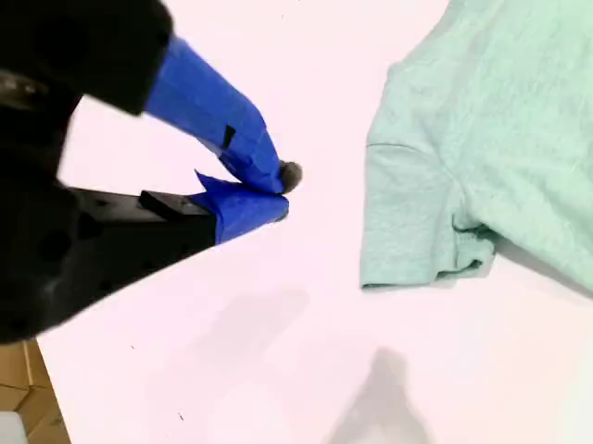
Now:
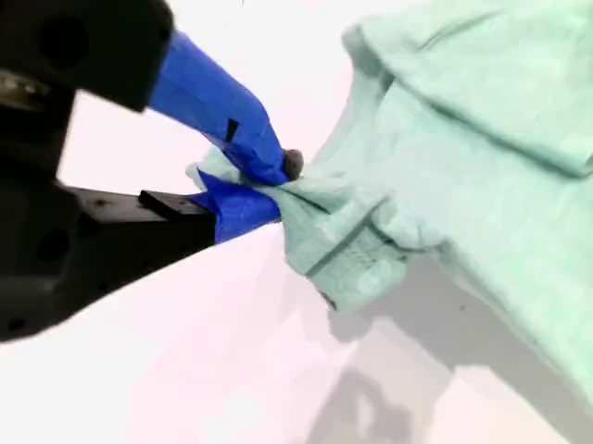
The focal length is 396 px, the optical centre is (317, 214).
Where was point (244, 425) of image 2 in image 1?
[275, 340]
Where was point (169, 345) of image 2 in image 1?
[209, 277]
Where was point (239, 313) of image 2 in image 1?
[278, 250]
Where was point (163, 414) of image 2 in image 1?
[199, 334]
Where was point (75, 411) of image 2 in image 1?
[112, 334]
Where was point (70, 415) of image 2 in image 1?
[107, 338]
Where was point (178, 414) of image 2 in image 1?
[213, 333]
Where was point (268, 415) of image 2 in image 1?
[298, 331]
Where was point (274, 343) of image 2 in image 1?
[309, 274]
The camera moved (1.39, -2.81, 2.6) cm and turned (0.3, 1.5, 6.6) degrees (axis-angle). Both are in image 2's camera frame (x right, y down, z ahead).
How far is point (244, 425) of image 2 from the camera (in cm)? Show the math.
In image 1: (275, 340)
Lens distortion: too large to triangulate
Depth: about 18.2 cm
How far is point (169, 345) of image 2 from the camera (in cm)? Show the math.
In image 1: (209, 277)
Lens distortion: too large to triangulate
Depth: about 23.4 cm
